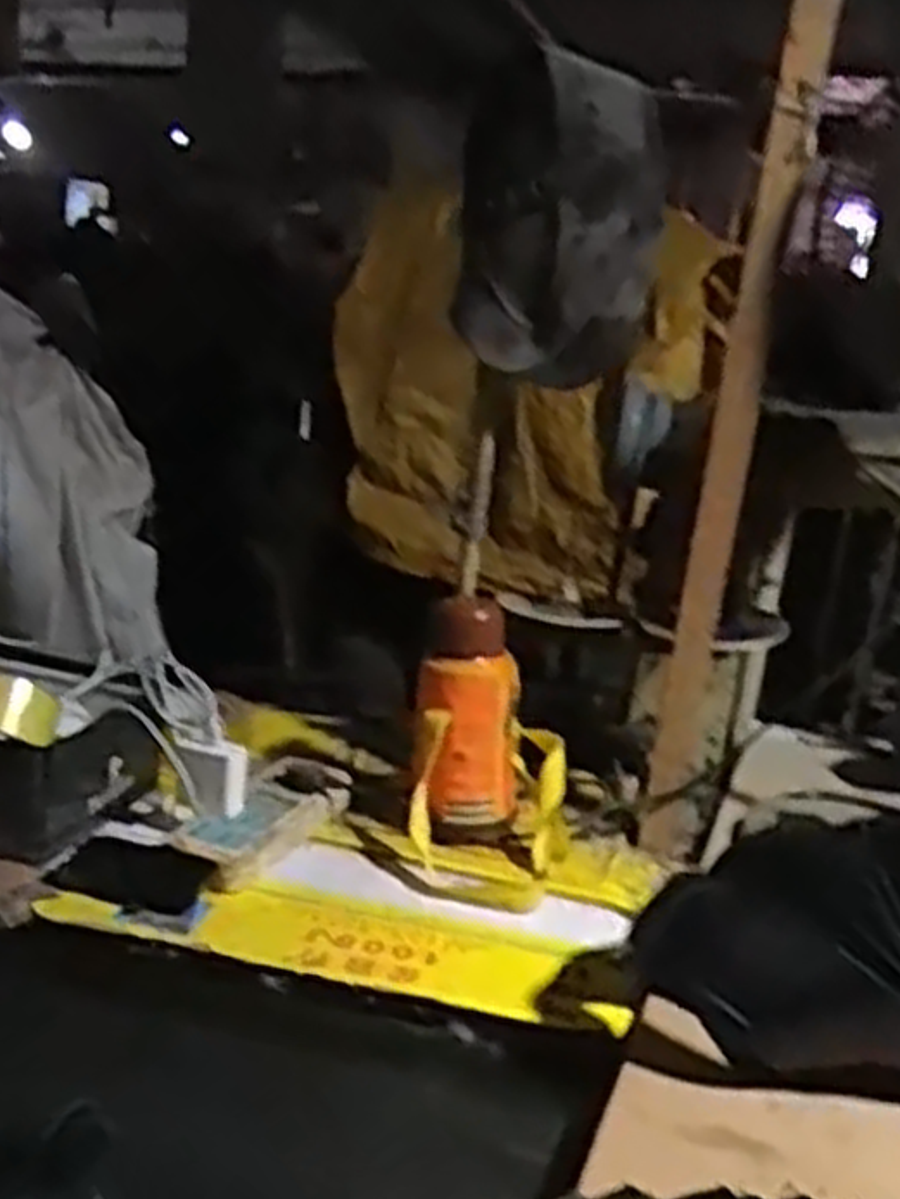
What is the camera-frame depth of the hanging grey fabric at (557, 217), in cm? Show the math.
Edge pixels: (567, 49), (541, 387)
True size across the view ~ 27.8 cm
Size in the image = sqrt((567 - 541)**2 + (387 - 49)**2) = 339 px
Focal length ~ 1330 px
Depth = focal length * true size / size in the image = 1330 * 27.8 / 339 = 109.1 cm
